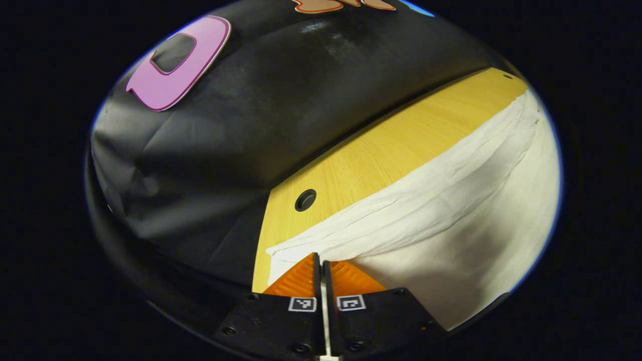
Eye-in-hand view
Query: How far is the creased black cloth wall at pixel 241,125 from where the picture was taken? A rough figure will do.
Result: 26 cm.
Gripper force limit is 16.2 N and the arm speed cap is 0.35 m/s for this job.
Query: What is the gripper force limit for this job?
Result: The gripper force limit is 16.2 N.
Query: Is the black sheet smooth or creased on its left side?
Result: Creased
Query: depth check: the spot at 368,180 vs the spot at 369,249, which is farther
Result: The spot at 368,180.
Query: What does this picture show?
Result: A fisheye view from a gripper with orange fingers shows a light wooden surface with a round black-rimmed hole, white fabric along its edge, and a black sheet with colourful shapes behind it.
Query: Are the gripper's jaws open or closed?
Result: Closed, or nearly so
